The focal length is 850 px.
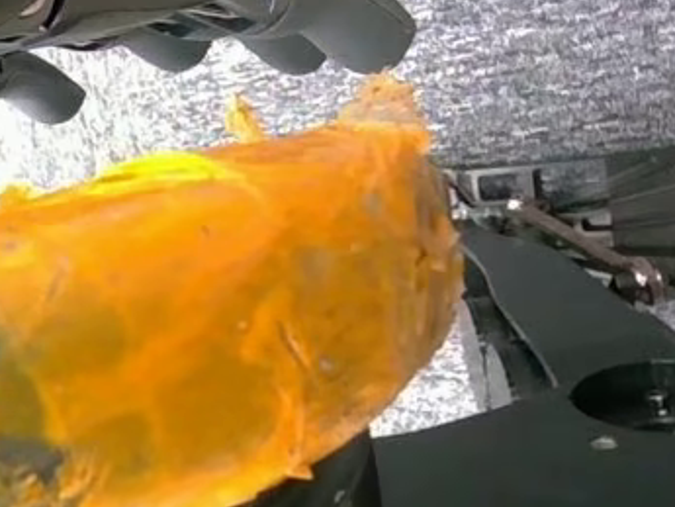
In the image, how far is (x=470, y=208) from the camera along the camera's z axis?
0.592m

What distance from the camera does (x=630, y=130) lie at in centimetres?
55.8

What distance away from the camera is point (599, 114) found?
1.851 ft

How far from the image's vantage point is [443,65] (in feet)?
1.962

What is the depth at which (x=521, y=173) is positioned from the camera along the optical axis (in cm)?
57.5

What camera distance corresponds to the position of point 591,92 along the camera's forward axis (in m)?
0.562

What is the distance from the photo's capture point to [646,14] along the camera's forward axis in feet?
1.769

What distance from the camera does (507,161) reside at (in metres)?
0.595
